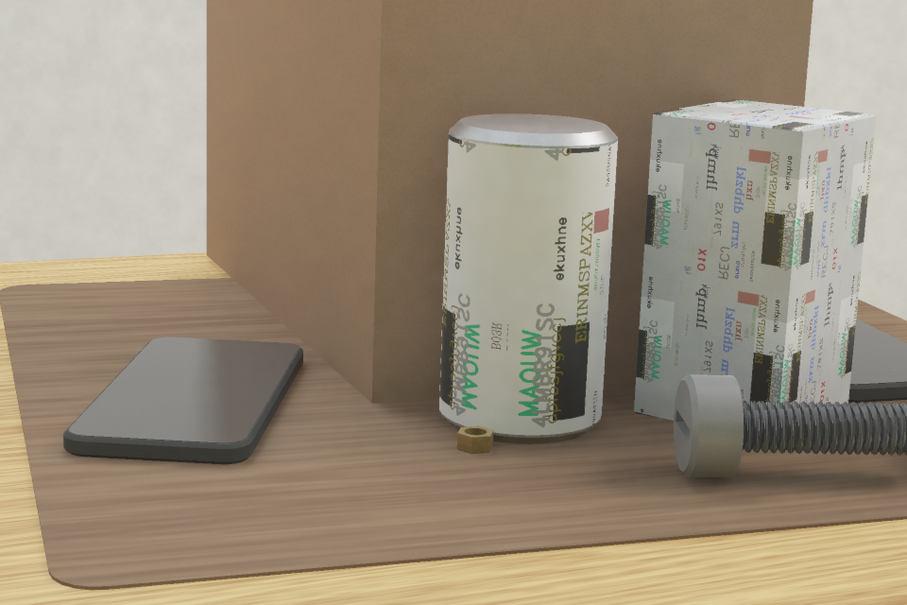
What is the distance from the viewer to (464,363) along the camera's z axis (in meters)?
0.643

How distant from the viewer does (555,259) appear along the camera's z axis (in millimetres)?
624

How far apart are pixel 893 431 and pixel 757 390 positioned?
6.2 cm

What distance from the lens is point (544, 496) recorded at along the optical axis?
0.588 m

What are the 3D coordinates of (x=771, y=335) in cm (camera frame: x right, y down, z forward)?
(12.5, 1.3, 64.5)

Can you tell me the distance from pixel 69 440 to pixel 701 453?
233 millimetres

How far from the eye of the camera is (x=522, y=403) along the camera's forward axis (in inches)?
25.04

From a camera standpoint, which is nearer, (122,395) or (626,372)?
(122,395)

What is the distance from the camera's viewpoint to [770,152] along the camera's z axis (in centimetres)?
63.2

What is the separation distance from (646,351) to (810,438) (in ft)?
0.307

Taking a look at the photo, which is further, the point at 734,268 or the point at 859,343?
the point at 859,343

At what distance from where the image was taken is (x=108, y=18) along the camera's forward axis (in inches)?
154.60

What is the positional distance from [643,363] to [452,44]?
15.3 cm

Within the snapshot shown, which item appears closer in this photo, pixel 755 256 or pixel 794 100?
pixel 755 256

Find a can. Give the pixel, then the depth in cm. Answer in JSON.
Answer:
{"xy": [526, 275], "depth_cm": 62.4}

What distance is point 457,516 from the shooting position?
22.28 inches

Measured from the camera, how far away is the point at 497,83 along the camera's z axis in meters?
0.676

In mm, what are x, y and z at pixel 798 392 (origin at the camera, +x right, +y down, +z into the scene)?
(139, 36, 662)

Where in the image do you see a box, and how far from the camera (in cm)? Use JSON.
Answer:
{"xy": [753, 250], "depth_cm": 64.3}
